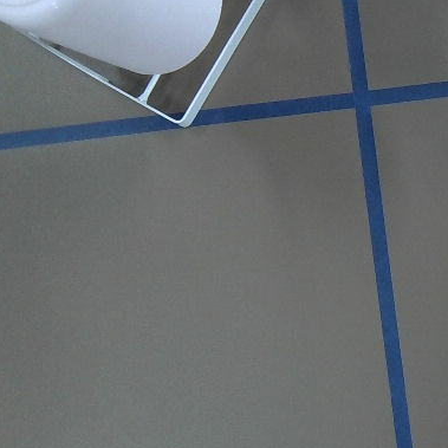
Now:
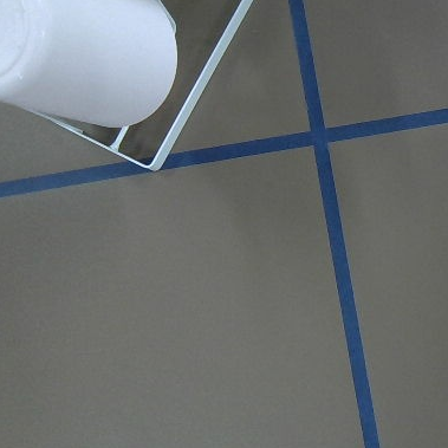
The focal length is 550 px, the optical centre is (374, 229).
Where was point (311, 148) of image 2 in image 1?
[352, 111]
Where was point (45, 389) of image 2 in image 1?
[61, 352]
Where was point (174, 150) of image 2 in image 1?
[206, 106]
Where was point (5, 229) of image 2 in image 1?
[23, 182]
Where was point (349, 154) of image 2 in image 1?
[392, 119]
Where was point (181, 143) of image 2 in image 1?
[214, 98]
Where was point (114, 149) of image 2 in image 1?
[142, 101]
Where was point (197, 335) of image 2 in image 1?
[224, 303]
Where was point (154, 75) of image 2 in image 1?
[197, 17]
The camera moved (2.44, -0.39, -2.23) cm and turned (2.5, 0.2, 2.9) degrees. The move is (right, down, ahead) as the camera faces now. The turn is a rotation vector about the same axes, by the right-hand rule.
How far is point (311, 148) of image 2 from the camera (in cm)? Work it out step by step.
Match in image 1: (352, 111)
Lens distortion: small
Corrected for the turn = (352, 111) rotated by (-2.5, -0.2, -2.9) degrees = (345, 137)
Parallax in x = 345 - 311 = 34 px
Pixels from centre = 345 - 374 = -29 px
Depth = (focal length * move right - pixels from centre * move ahead) / parallax = (550 * 2.44 - (-29) * (-2.23)) / 34 = (1342 - 64.67) / 34 = 1277.33 / 34 = 37.6 cm
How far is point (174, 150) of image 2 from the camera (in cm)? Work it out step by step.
Match in image 1: (206, 106)
Lens distortion: small
Corrected for the turn = (206, 106) rotated by (-2.5, -0.2, -2.9) degrees = (200, 139)
Parallax in x = 200 - 174 = 26 px
Pixels from centre = 200 - 374 = -174 px
Depth = (focal length * move right - pixels from centre * move ahead) / parallax = (550 * 2.44 - (-174) * (-2.23)) / 26 = (1342 - 388.02) / 26 = 953.98 / 26 = 36.7 cm
